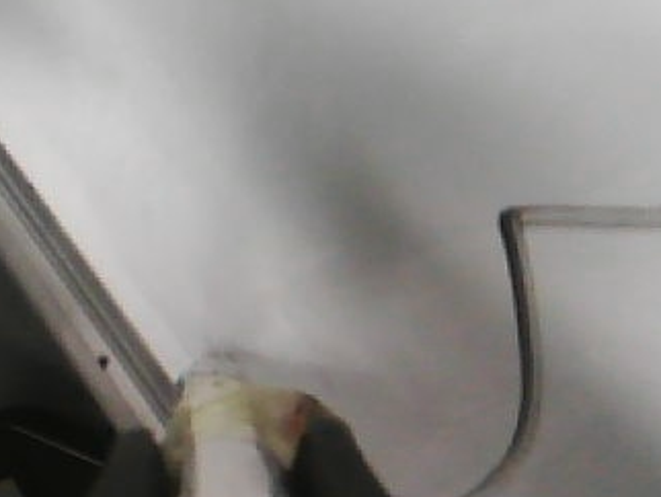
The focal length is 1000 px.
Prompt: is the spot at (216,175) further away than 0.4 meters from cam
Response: no

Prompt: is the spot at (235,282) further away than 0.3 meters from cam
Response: no

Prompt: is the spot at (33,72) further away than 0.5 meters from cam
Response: no

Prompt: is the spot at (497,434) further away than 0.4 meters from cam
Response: no

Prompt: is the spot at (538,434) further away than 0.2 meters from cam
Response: no

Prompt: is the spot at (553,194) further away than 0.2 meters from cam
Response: no

